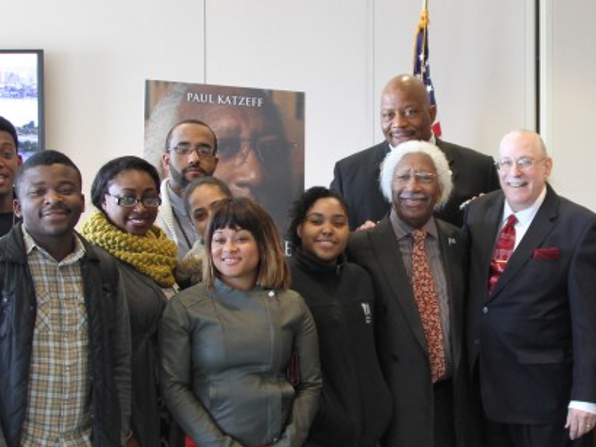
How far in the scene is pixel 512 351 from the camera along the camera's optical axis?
157 inches

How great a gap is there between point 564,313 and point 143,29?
14.0 ft

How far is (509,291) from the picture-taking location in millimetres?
4005

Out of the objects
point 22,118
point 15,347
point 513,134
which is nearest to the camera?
point 15,347

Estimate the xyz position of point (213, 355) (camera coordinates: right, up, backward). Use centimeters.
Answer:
(-23, -36, -367)

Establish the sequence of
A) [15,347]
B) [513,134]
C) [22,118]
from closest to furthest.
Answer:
1. [15,347]
2. [513,134]
3. [22,118]

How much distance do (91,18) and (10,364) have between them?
4.57 metres

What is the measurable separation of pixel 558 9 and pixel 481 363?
399cm

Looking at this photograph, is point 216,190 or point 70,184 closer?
point 70,184

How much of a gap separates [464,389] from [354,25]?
155 inches

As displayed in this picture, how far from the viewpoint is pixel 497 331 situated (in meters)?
4.02

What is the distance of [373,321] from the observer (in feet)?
13.1

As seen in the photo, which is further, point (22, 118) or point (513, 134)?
point (22, 118)

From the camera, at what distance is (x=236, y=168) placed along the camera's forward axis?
693 cm

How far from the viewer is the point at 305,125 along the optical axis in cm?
758

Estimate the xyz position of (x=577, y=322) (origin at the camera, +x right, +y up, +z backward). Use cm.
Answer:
(84, -30, -394)

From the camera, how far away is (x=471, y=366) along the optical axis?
409 centimetres

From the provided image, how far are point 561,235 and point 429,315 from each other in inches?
18.7

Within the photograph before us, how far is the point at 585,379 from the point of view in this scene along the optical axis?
3909mm

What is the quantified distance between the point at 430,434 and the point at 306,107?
153 inches

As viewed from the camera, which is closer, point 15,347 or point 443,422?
point 15,347

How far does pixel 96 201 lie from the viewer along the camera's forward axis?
13.0 ft

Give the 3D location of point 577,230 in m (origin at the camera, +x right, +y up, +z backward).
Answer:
(0.85, -0.02, -3.99)
